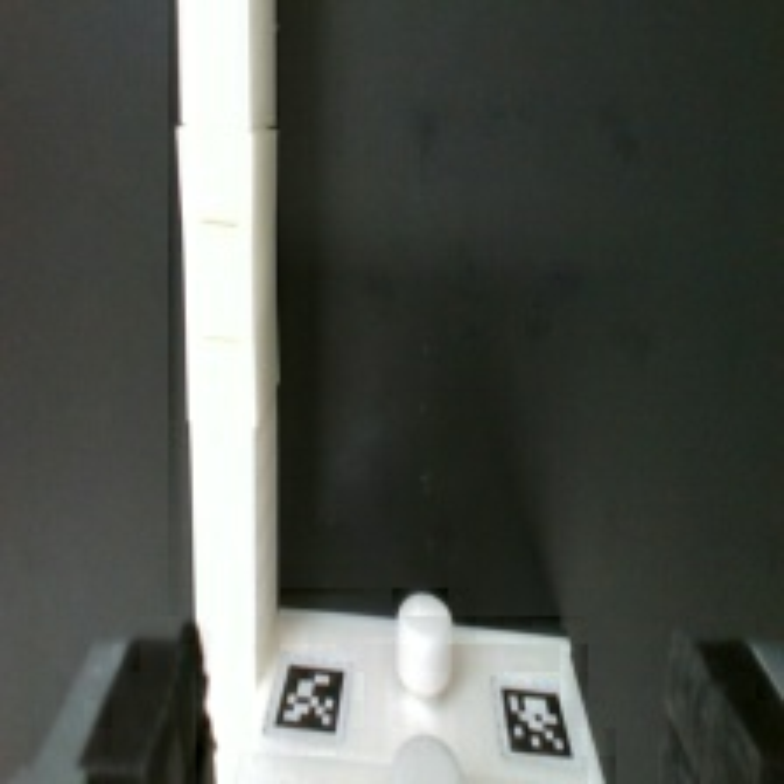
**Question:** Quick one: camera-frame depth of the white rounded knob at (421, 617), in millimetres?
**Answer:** Depth: 185 millimetres.

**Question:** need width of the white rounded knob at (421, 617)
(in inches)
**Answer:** roughly 0.7 inches

